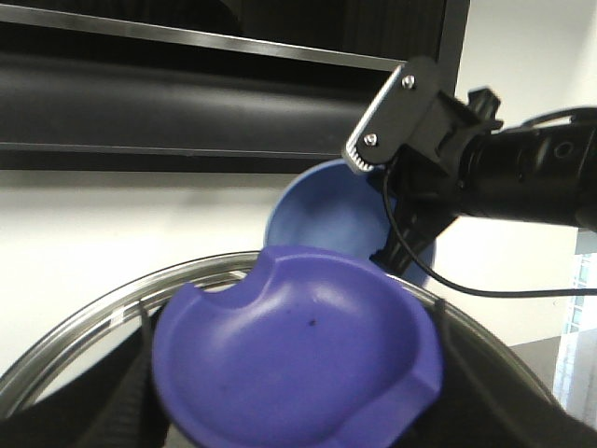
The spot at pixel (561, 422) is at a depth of 6 centimetres.
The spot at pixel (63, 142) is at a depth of 41 centimetres.
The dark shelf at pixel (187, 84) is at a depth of 46 centimetres.
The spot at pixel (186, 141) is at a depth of 45 centimetres.
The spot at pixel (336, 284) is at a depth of 10 centimetres.
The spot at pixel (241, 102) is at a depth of 49 centimetres.
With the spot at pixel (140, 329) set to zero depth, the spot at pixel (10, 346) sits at 37 centimetres.
